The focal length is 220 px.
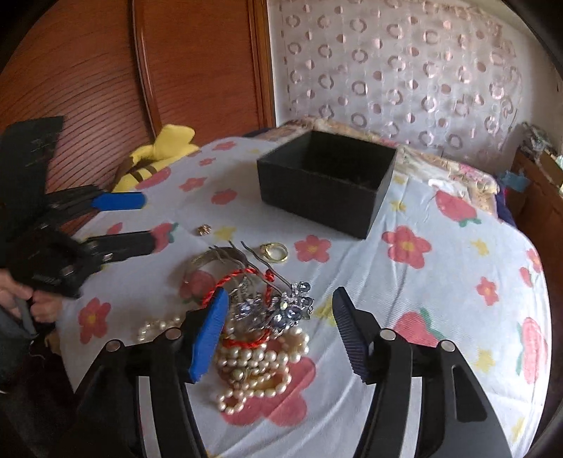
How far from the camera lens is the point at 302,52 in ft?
4.881

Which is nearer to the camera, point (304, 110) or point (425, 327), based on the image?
point (425, 327)

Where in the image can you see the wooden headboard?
(87,69)

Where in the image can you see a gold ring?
[274,252]

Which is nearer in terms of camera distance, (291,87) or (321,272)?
(321,272)

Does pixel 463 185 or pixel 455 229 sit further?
pixel 463 185

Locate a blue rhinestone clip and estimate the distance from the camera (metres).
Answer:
(285, 309), 0.139 metres

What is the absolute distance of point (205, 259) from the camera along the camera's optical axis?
0.644ft

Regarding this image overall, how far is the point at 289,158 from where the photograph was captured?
0.260m

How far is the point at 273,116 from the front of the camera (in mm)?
2106

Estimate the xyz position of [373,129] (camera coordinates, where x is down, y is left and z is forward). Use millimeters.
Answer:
(-1000, -861, 1697)

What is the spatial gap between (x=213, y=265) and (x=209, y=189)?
5.63 inches

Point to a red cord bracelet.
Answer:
[242, 277]

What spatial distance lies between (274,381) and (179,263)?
14.2 centimetres

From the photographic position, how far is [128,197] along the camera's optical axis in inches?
7.03

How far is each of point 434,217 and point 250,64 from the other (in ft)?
4.132

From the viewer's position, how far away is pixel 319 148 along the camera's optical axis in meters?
0.288

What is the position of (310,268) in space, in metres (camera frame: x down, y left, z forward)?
(0.027, -0.026, 0.184)

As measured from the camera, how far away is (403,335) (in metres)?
0.131

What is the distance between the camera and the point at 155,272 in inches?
7.49

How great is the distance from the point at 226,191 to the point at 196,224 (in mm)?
70

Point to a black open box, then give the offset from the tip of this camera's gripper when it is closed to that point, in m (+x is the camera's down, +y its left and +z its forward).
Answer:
(324, 183), offset (-0.084, -0.038, 0.057)
